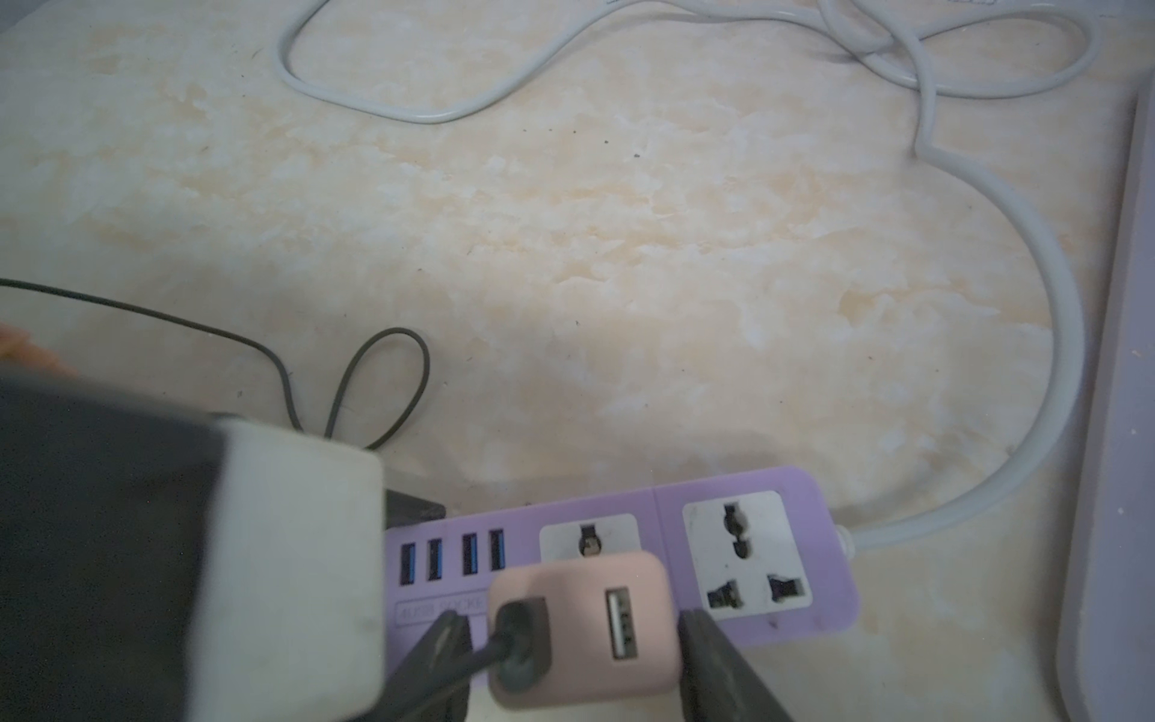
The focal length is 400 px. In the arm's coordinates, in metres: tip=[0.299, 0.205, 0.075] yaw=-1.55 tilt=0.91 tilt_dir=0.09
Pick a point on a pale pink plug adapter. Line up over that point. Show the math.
Pale pink plug adapter: at (615, 650)
Spot straight below the gripper: (574, 609)
Error right in the image ≈ 0.010 m
Error up in the image ≈ -0.006 m
Image right, in the arm's axes = (cos(yaw), sin(yaw)) = (cos(-1.55), sin(-1.55)) = (0.021, -1.000)
Image up, in the arm's axes = (-sin(yaw), cos(yaw)) = (1.000, 0.021)
Move = error right × image right + error up × image up = 0.010 × (0.021, -1.000) + (-0.006) × (1.000, 0.021) = (-0.006, -0.010) m
Goal = tip + move = (0.299, 0.205) + (-0.006, -0.010) = (0.293, 0.195) m
Distance to move = √((-0.006)² + (-0.010)²) = 0.012 m
Lined up before the move (within 0.02 m)? 0.012 < 0.02, so yes
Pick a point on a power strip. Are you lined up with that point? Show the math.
Power strip: at (743, 539)
Spot straight below the gripper: (574, 609)
Error right in the image ≈ 0.049 m
Error up in the image ≈ 0.016 m
Image right, in the arm's axes = (cos(yaw), sin(yaw)) = (cos(-1.55), sin(-1.55)) = (0.021, -1.000)
Image up, in the arm's axes = (-sin(yaw), cos(yaw)) = (1.000, 0.021)
Move = error right × image right + error up × image up = 0.049 × (0.021, -1.000) + 0.016 × (1.000, 0.021) = (0.017, -0.049) m
Goal = tip + move = (0.299, 0.205) + (0.017, -0.049) = (0.316, 0.156) m
Distance to move = √(0.017² + (-0.049)²) = 0.052 m
Lined up (within 0.02 m)? 0.052 ≥ 0.02, so no
